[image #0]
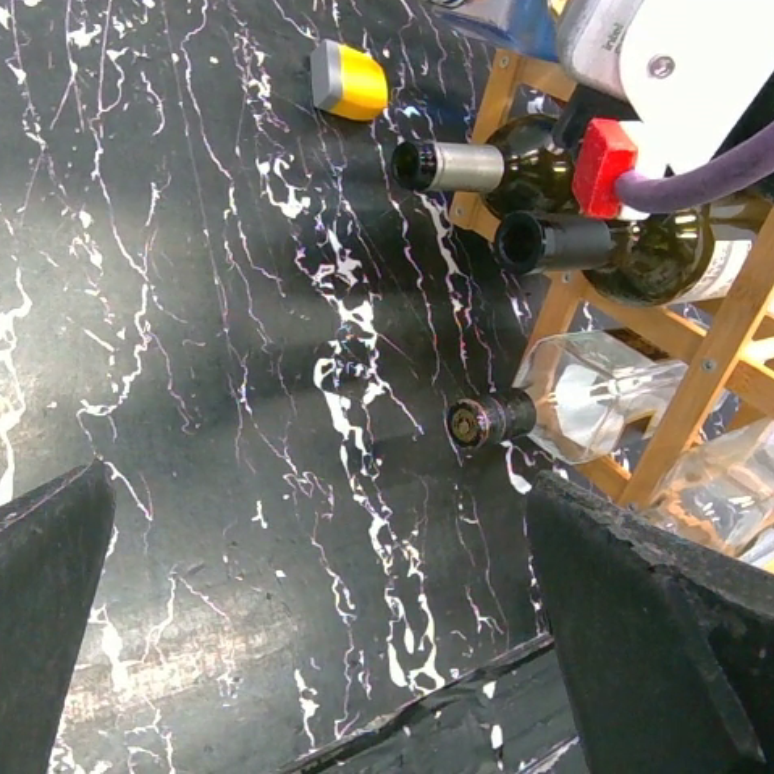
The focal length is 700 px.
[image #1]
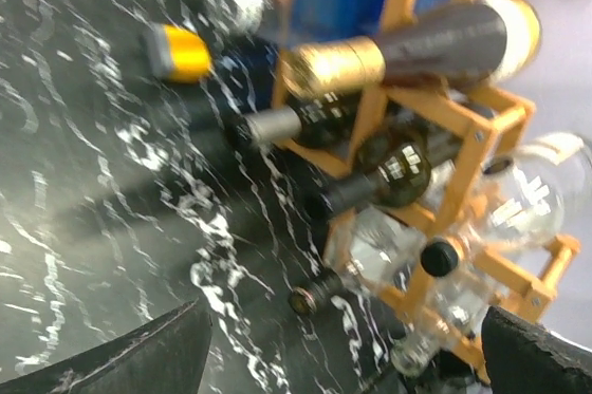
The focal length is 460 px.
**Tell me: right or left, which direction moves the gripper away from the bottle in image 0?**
Left

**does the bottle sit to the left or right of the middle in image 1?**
Right

